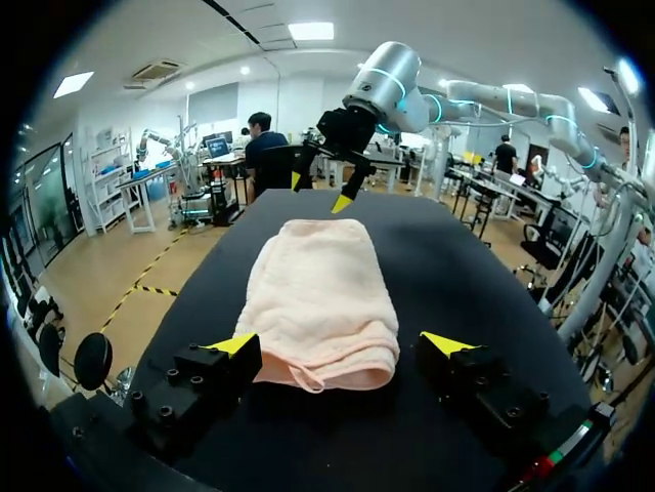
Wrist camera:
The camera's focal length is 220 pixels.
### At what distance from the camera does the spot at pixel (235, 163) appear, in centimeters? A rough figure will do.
Estimated at 169 cm.

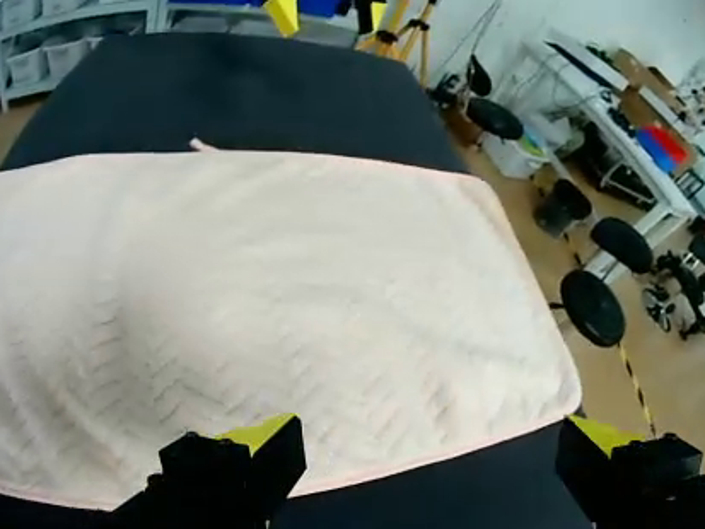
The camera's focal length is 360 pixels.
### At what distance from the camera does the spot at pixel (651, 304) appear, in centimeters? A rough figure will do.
Estimated at 175 cm.

